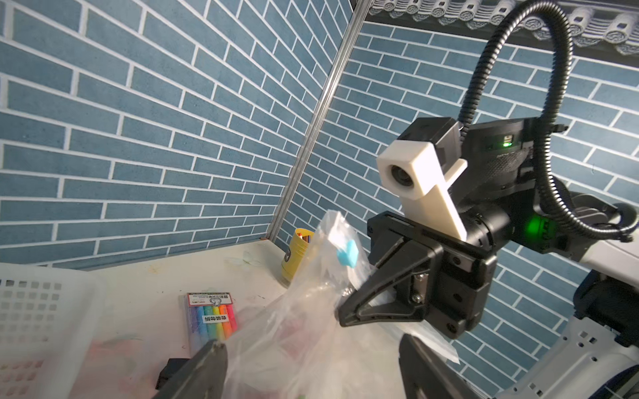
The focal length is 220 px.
how much to nudge the hand left or right for the white basket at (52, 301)
I need it in inches. Reply in plain English.
Just about 13.6 inches to the left.
remaining TCP advance to the white basket? I need it in inches. Reply in plain English.
6.0 inches forward.
